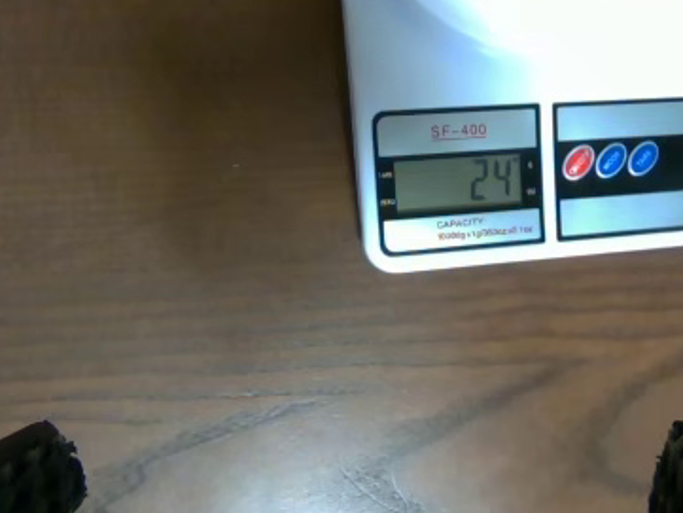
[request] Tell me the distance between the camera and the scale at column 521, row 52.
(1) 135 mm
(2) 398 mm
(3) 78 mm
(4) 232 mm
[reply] (4)
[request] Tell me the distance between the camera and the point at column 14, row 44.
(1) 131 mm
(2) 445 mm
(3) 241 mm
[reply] (3)
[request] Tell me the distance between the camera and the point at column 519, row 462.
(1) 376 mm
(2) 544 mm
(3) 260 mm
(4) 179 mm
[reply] (3)
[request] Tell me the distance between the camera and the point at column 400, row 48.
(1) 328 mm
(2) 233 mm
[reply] (2)
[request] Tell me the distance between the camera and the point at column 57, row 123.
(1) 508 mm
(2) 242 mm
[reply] (2)
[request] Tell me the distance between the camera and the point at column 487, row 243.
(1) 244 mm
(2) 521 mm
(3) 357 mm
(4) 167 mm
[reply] (1)
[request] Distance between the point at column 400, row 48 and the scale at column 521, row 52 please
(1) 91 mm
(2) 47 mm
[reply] (2)
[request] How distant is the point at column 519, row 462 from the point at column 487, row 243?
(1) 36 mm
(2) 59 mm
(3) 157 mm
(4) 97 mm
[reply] (4)
